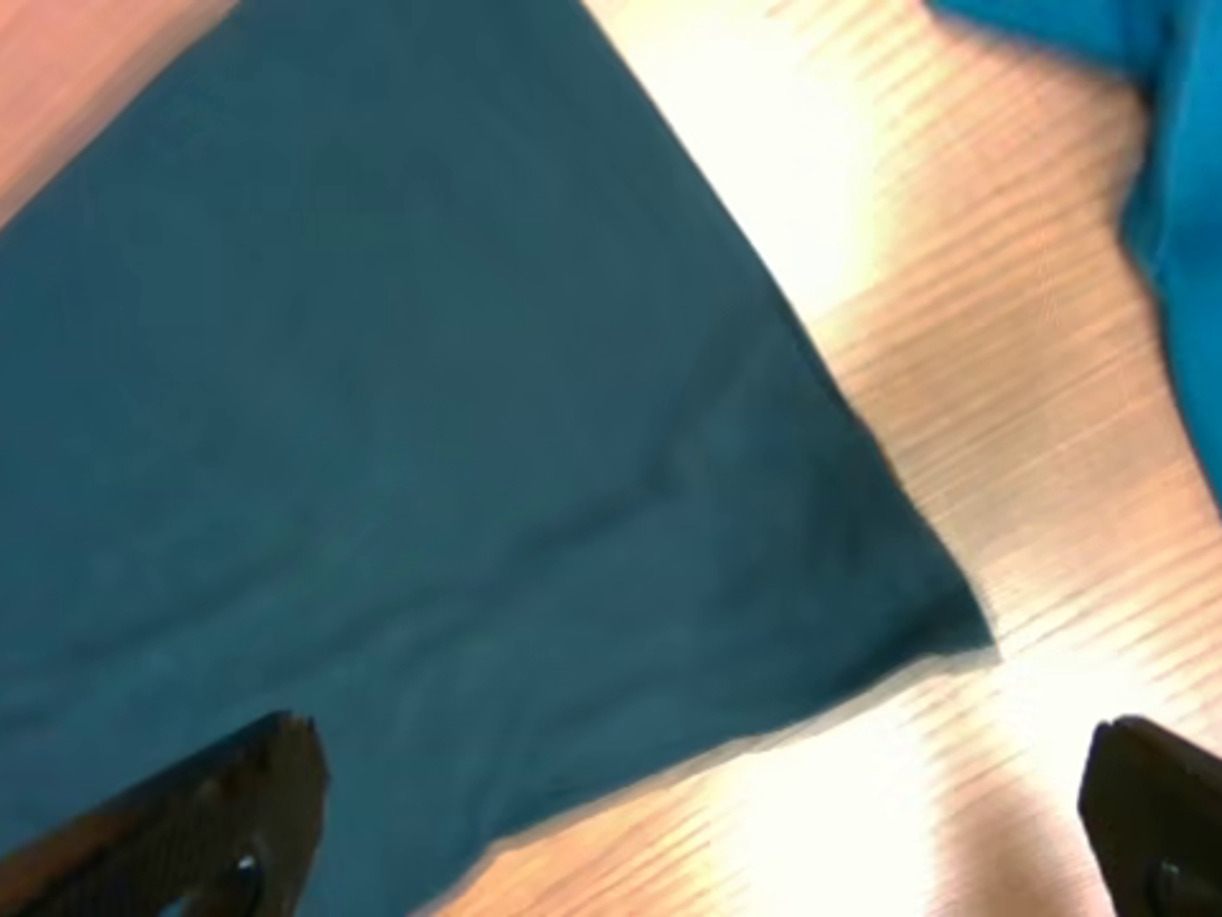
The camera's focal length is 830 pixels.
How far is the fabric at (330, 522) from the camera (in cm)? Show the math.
Physical size: about 39.1 cm
Opposite edges: (135, 101), (482, 849)
Size in pixels = sqrt((482 - 135)^2 + (849 - 101)^2) = 825 px
Depth = focal length * physical size / size in pixels = 830 * 39.1 / 825 = 39.3 cm
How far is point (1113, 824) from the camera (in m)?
0.089
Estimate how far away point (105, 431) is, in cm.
40.3
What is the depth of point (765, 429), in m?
0.357
